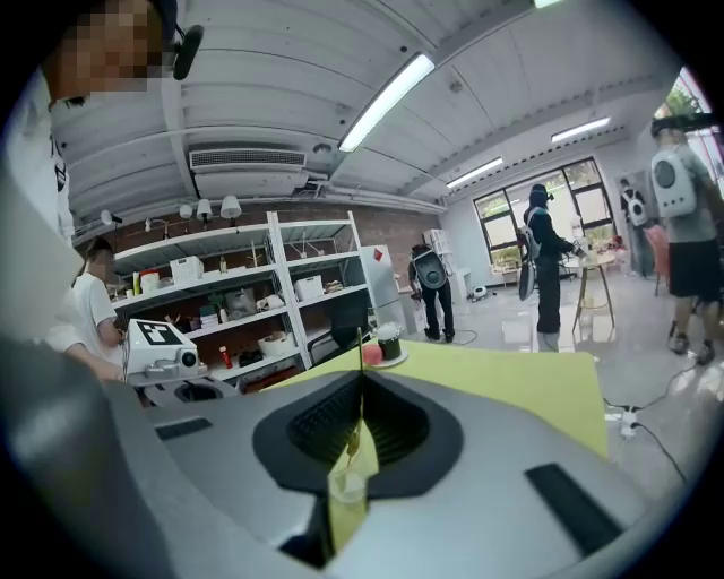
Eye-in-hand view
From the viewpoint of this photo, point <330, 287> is 1.89 metres away.
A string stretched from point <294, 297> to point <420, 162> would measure 2.94 metres.
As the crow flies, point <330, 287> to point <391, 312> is 0.97 metres.
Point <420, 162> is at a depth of 2.47 metres.
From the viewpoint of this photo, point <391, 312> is 2.36 metres away.
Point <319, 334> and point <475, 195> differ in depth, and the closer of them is point <319, 334>.
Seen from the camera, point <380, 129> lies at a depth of 1.64 metres.
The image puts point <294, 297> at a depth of 1.57 metres.
